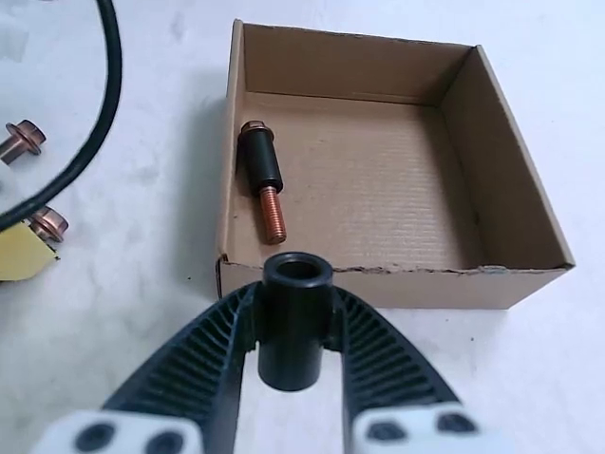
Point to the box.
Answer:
(397,283)

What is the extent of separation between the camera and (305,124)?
0.290 m

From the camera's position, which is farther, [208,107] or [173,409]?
[208,107]

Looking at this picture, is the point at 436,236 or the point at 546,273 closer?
the point at 546,273

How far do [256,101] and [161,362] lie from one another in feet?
0.754

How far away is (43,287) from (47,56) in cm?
18.9

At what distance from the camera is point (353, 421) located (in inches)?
2.98

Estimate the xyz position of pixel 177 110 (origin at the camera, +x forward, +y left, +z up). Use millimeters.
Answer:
(287, 83, 77)

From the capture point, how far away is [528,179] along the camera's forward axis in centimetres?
22.3

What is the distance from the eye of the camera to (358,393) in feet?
0.282

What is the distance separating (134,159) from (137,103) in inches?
2.02

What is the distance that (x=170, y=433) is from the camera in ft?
0.234

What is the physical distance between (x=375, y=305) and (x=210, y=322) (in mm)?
123

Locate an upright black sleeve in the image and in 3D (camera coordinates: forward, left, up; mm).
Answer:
(295, 327), at (125, 2, -29)

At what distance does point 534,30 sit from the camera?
0.402 m

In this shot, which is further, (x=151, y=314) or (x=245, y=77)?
(x=245, y=77)

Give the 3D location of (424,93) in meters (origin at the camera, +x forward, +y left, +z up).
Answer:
(0.307, -0.087, 0.096)

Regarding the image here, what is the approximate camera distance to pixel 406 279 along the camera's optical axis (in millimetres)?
192

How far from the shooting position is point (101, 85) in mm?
295
